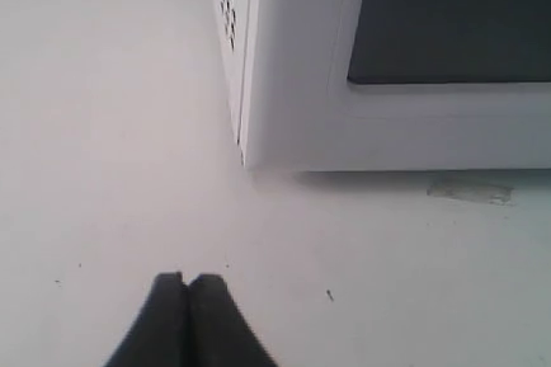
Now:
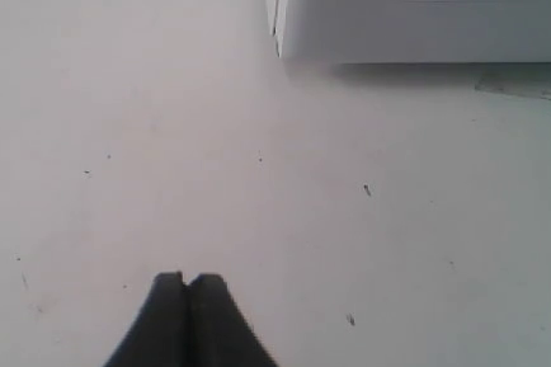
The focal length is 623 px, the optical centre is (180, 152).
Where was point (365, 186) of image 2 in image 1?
[327, 291]
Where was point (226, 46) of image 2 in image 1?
[194, 153]
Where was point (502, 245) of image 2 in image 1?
[460, 350]
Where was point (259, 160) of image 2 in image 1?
[226, 266]
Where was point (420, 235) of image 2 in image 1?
[383, 340]
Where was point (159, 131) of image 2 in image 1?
[129, 238]
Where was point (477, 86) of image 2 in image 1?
[430, 192]
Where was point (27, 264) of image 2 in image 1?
out of view
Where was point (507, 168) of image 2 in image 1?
[461, 271]
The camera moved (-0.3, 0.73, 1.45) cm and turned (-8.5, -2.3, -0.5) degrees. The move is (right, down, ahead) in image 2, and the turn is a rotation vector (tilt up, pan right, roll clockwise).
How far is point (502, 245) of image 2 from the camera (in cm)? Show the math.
Same point in image 1: (460, 350)
Lens distortion: small
Without the rotation = (460, 350) rotated by (8.5, 2.3, 0.5) degrees = (479, 257)
Shift in x = 479 - 502 = -23 px
Pixels from centre = 479 - 180 = 299 px
Depth = (focal length × move right - pixels from centre × move ahead) / shift = (623 × (-0.3) - 299 × 1.45) / (-23) = (-186.9 - 433.55) / (-23) = -620.45 / (-23) = 27.0 cm
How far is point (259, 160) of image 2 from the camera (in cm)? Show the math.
Same point in image 1: (226, 266)
Lens distortion: small
Without the rotation = (226, 266) rotated by (8.5, 2.3, 0.5) degrees = (250, 173)
Shift in y = 173 - 160 = 13 px
Pixels from centre = 173 - 152 = 21 px
Depth = (focal length × move down - pixels from centre × move ahead) / shift = (623 × 0.73 - 21 × 1.45) / 13 = (454.79 - 30.45) / 13 = 424.34 / 13 = 32.6 cm
